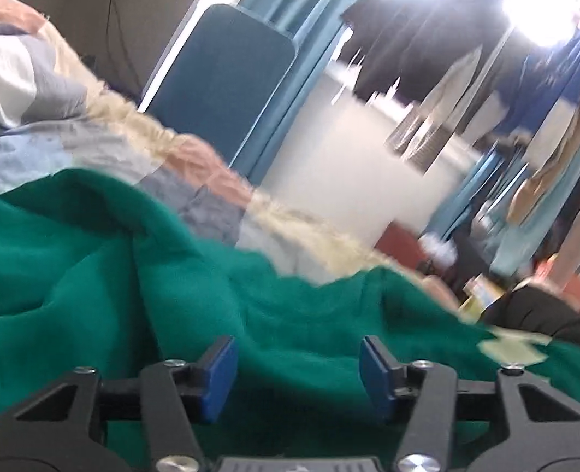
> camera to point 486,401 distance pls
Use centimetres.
around 9.1 centimetres
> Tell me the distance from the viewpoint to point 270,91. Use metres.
around 1.419 metres
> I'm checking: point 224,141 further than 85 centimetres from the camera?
yep
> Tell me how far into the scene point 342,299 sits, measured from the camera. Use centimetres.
around 47.2 centimetres
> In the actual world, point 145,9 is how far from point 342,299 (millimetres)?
around 1370 millimetres
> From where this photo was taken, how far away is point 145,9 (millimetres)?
around 1307 millimetres
